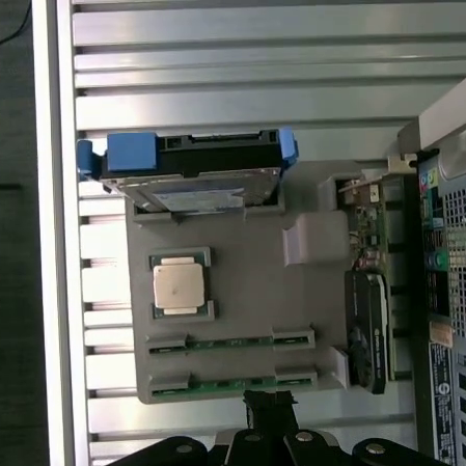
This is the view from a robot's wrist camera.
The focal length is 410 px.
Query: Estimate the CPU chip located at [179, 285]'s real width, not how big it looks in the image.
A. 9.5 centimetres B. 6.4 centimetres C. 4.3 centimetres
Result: C. 4.3 centimetres
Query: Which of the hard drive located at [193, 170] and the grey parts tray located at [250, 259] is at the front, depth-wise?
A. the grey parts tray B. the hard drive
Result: B. the hard drive
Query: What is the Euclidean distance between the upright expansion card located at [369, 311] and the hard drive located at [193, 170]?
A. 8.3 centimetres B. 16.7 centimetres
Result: B. 16.7 centimetres
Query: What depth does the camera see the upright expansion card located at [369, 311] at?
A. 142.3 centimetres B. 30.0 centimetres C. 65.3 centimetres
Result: B. 30.0 centimetres
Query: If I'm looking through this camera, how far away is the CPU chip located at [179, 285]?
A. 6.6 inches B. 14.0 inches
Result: B. 14.0 inches
